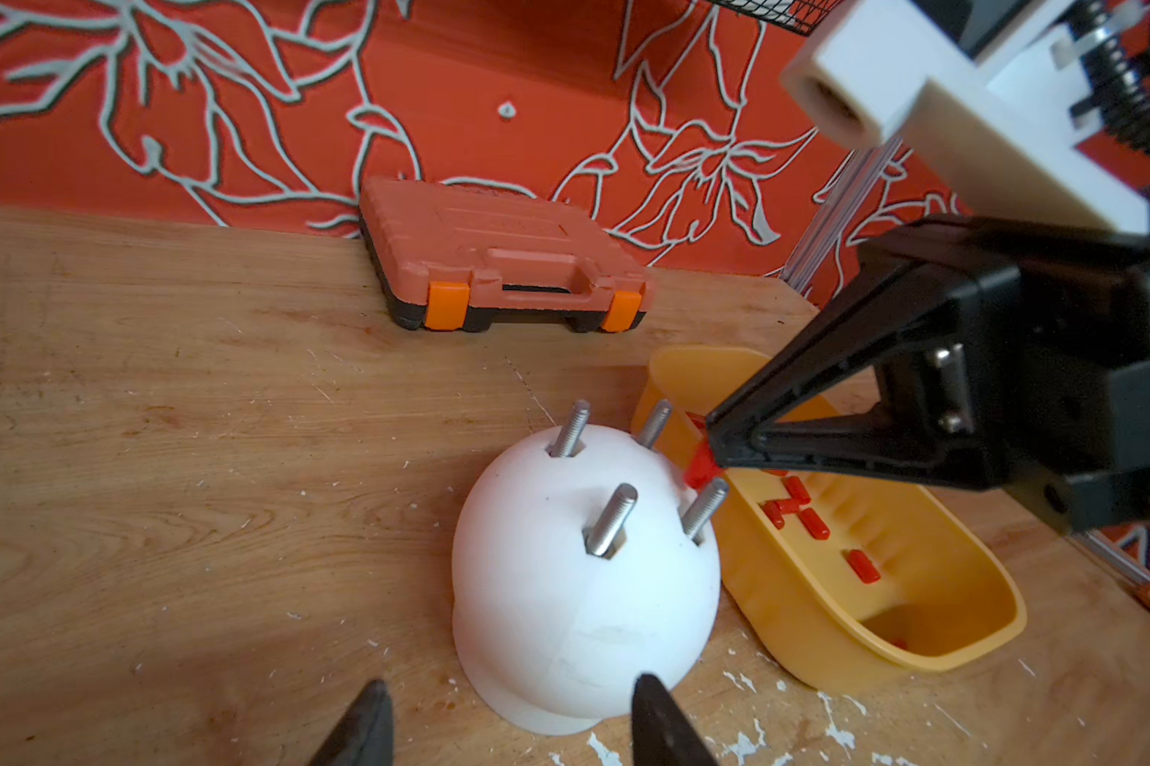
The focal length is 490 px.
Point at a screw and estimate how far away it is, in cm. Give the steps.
Pixel: (608, 525)
Endpoints: (590, 553), (632, 486)
Apparent size = sqrt((632 - 590)^2 + (553 - 486)^2) = 79 px
Real size ≈ 2.8 cm
Distance = focal length * real size / apparent size = 490 * 2.8 / 79 = 17.4 cm
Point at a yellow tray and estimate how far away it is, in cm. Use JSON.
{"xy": [945, 608], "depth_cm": 31.6}
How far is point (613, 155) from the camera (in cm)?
60.0
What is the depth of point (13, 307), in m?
0.324
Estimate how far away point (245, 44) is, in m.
0.412
